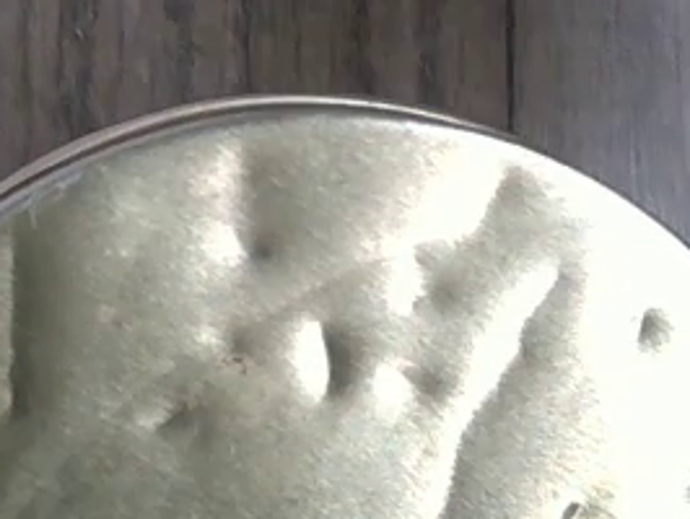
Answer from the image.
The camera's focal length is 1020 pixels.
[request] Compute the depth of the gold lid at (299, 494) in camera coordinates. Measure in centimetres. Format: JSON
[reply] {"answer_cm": 7.2}
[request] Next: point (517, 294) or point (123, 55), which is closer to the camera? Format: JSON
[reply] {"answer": "point (517, 294)"}
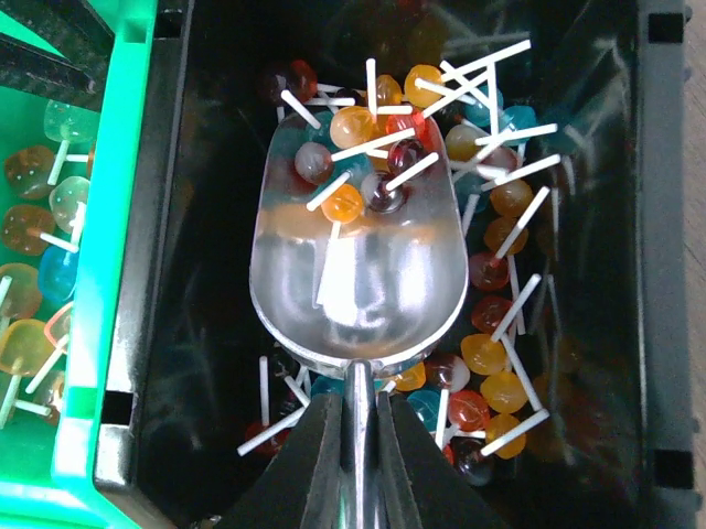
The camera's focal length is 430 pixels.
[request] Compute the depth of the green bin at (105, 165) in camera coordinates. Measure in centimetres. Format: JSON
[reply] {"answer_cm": 10.2}
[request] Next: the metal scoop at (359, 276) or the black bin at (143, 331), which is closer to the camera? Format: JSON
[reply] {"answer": "black bin"}
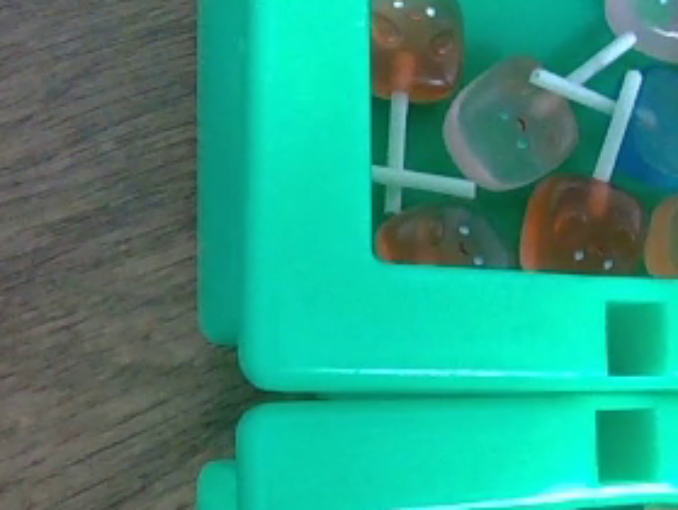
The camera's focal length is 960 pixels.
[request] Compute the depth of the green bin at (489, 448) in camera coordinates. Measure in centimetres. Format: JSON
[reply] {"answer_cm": 8.3}
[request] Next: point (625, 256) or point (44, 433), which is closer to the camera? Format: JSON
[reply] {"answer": "point (44, 433)"}
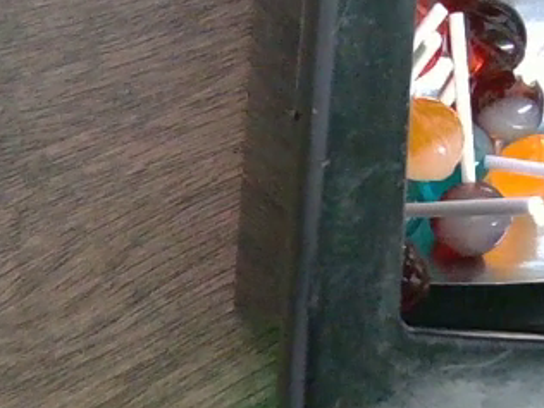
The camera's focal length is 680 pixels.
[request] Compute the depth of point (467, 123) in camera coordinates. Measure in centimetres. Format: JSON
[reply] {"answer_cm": 12.6}
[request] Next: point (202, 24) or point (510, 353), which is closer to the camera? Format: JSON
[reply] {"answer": "point (510, 353)"}
